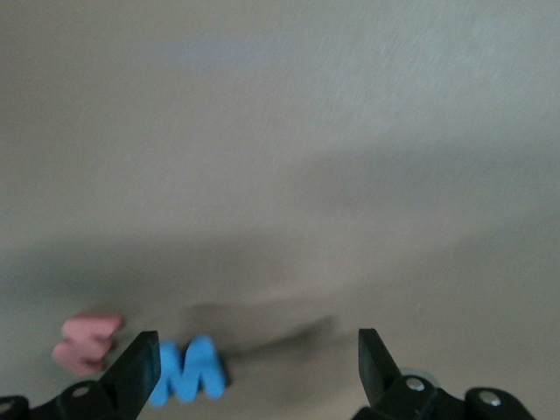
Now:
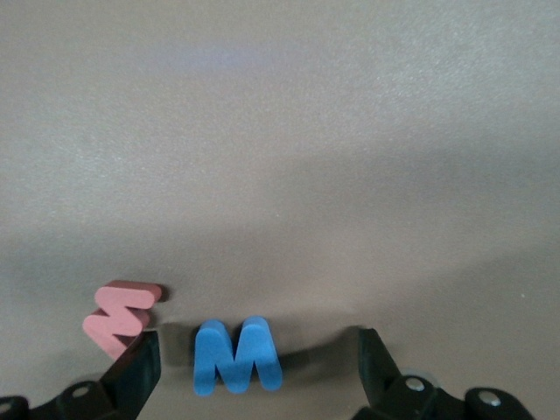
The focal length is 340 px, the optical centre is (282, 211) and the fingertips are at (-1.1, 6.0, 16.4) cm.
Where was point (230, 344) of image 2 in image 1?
[179, 361]
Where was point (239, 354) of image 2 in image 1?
[186, 369]
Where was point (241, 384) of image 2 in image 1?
[189, 395]
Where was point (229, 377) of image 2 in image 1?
[179, 389]
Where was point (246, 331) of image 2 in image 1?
[192, 348]
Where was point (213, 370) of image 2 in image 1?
[165, 385]
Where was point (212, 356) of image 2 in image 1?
[164, 373]
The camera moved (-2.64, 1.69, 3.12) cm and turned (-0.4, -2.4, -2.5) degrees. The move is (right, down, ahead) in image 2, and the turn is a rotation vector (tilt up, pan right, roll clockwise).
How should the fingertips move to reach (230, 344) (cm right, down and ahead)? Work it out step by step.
In image 1: (179, 361)
Lens distortion: small
Without the rotation = (179, 361) rotated by (0.4, 2.4, 2.5) degrees = (188, 352)
Shift in x = 188 − 230 = -42 px
Pixels from centre = 188 − 282 = -94 px
Depth = (focal length × move right − pixels from centre × move ahead) ÷ shift = (340 × (-2.64) − (-94) × 3.12) ÷ (-42) = (-897.6 − (-293.28)) ÷ (-42) = -604.32 ÷ (-42) = 14.4 cm
Right of the camera = (x − centre x) × depth ÷ focal length = (230 − 282) × 14.4 ÷ 340 = -2.2 cm
Down from the camera = (y − centre y) × depth ÷ focal length = (344 − 211) × 14.4 ÷ 340 = 5.6 cm
From the fingertips = (right, down, depth) − fingertips = (-2.2, 5.6, 14.4) − (-1.1, 6.0, 16.4) = (-1.1, -0.4, -2.0) cm
Is that point where the fingertips would close? yes
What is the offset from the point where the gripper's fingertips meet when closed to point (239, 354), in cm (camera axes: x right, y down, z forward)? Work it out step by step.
In image 1: (186, 369)
Lens distortion: small
Without the rotation = (186, 369) rotated by (0.4, 2.4, 2.5) degrees = (195, 360)
Shift in x = 195 − 239 = -44 px
Pixels from centre = 195 − 282 = -87 px
Depth = (focal length × move right − pixels from centre × move ahead) ÷ shift = (340 × (-2.64) − (-87) × 3.12) ÷ (-44) = (-897.6 − (-271.44)) ÷ (-44) = -626.16 ÷ (-44) = 14.2 cm
Right of the camera = (x − centre x) × depth ÷ focal length = (239 − 282) × 14.2 ÷ 340 = -1.8 cm
Down from the camera = (y − centre y) × depth ÷ focal length = (354 − 211) × 14.2 ÷ 340 = 6.0 cm
From the fingertips = (right, down, depth) − fingertips = (-1.8, 6.0, 14.2) − (-1.1, 6.0, 16.4) = (-0.7, 0.0, -2.2) cm
Is that point where the fingertips would close? yes
